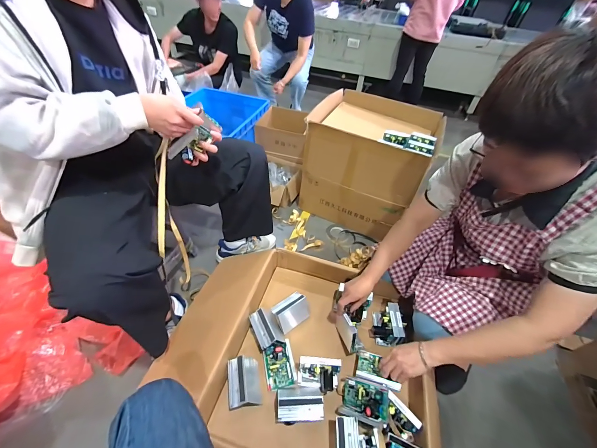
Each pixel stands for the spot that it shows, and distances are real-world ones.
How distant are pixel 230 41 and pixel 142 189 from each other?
177.6 cm

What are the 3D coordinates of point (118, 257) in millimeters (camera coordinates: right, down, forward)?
(-387, 72, 568)

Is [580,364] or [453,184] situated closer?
[453,184]

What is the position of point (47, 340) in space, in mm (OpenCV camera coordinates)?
(-810, 376, 855)

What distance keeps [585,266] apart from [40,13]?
1.18 meters

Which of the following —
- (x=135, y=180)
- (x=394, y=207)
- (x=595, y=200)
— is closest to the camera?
(x=595, y=200)

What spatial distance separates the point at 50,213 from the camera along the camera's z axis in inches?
26.20

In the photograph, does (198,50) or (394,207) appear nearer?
(394,207)

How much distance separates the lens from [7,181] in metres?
0.69

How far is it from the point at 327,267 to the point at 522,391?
0.80 meters

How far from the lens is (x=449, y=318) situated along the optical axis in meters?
0.67

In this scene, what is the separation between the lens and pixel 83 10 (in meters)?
0.65

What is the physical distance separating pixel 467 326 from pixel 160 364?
83.8 cm

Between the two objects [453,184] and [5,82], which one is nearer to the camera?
[5,82]

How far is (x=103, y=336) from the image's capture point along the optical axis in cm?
89.3

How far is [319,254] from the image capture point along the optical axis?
1307 millimetres

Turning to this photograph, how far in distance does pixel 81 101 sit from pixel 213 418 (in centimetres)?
79.3

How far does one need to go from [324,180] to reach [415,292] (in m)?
0.71

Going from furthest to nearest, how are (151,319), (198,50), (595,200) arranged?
1. (198,50)
2. (151,319)
3. (595,200)

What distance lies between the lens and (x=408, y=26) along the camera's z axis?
2.10 meters

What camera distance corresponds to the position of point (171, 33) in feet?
6.57

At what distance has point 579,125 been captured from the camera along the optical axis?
14.49 inches

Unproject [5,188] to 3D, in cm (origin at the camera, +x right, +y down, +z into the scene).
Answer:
(-77.1, -9.3, 69.8)
